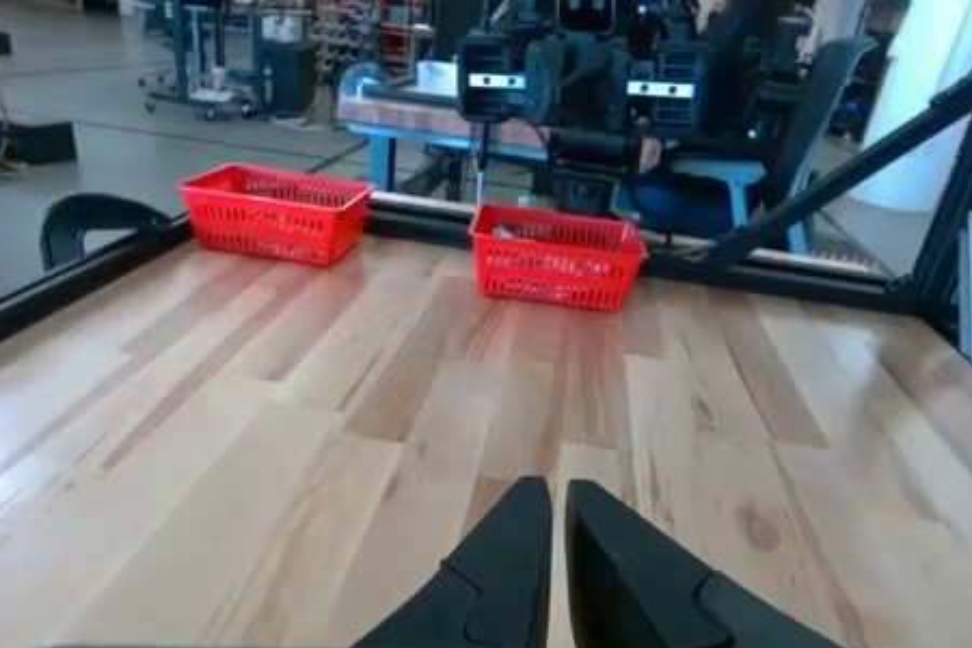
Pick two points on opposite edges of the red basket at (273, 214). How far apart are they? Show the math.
Actual size ≈ 15.8 cm
Edge pixels: (186, 201), (361, 227)
Apparent size = √((361 - 186)² + (227 - 201)²) = 177 px
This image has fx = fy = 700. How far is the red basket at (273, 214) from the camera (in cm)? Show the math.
Depth = focal length × actual size / apparent size = 700 × 15.8 / 177 = 62.5 cm
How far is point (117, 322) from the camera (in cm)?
49.0
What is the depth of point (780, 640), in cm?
6.0
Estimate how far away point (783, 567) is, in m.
0.343
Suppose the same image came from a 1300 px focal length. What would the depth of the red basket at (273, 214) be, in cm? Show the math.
Depth = focal length × actual size / apparent size = 1300 × 15.8 / 177 = 116.0 cm
